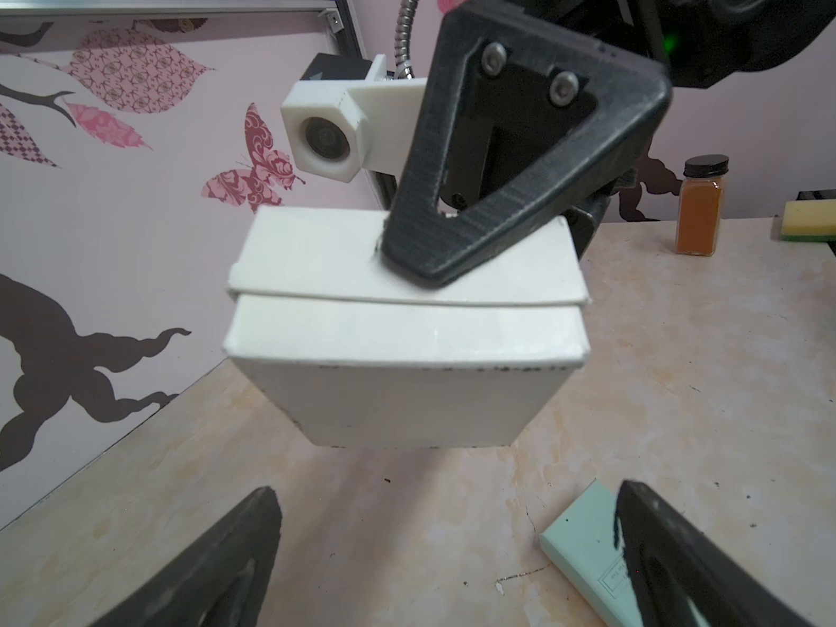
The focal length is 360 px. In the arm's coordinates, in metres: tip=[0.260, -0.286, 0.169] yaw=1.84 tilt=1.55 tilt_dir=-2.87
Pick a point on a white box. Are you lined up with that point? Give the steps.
White box: at (389, 363)
Spot straight below the gripper: (445, 504)
Gap right in the image ≈ 0.000 m
Gap up in the image ≈ -0.002 m
Image right, in the arm's axes = (cos(yaw), sin(yaw)) = (cos(1.84), sin(1.84)) = (-0.266, 0.964)
Image up, in the arm's axes = (-sin(yaw), cos(yaw)) = (-0.964, -0.266)
Move = gap right · image right + gap up · image up = 0.000 · (-0.266, 0.964) + (-0.002) · (-0.964, -0.266) = (0.002, 0.001) m
New position = tip + move = (0.260, -0.286) + (0.002, 0.001) = (0.262, -0.285) m
Length of the move = √(0.002² + 0.001²) = 0.002 m
Lined up (within 0.02 m)? 0.002 < 0.02, so yes
